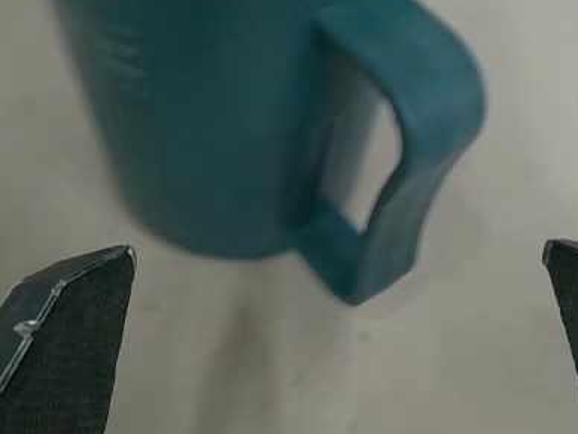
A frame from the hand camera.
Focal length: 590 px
For the point at 319,304 and the point at 108,254, whose distance to the camera is larger?
A. the point at 108,254
B. the point at 319,304
B.
Report the depth value at the point at 295,318.
A. 1.3 in
B. 0.6 in
C. 2.7 in
D. 5.8 in
D.
So how far away from us is the point at 434,330 in this picture?
A. 4.0 in
B. 8.3 in
C. 5.7 in
D. 12.1 in
C.
depth from camera for the point at 461,375
A. 5.5 in
B. 11.6 in
A.
Depth of the point at 283,310 from the viewer?
A. 5.9 in
B. 11.7 in
A.
Distance of the point at 283,310 relative to the point at 362,263?
A. 0.6 in
B. 1.1 in
B.
distance from camera to the point at 362,263?
A. 3.0 in
B. 5.2 in
B.
Give me the direct distance from the point at 319,304 to the point at 295,318.
0.3 in
